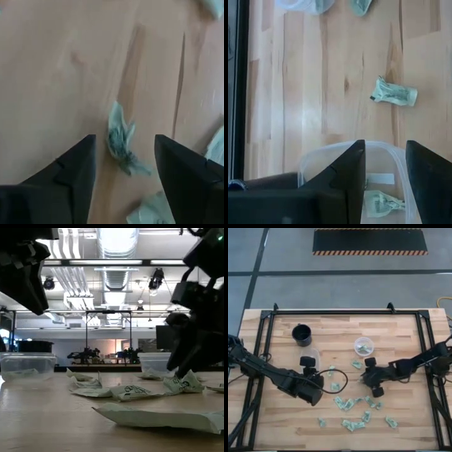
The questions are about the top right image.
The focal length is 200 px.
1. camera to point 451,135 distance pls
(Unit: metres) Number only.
0.186
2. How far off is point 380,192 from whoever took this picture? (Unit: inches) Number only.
8.9
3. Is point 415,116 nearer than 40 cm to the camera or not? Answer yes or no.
Yes.
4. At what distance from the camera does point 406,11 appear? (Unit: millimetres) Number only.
225
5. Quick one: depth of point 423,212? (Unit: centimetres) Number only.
7.7
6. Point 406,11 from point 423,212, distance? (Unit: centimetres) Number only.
22.0
